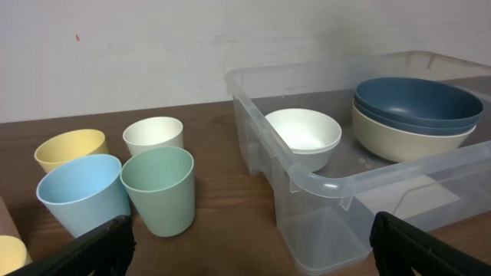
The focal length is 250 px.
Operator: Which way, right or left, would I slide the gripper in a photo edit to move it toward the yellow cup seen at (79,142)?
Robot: left
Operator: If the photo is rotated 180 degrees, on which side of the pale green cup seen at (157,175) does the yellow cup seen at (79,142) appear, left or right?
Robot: right
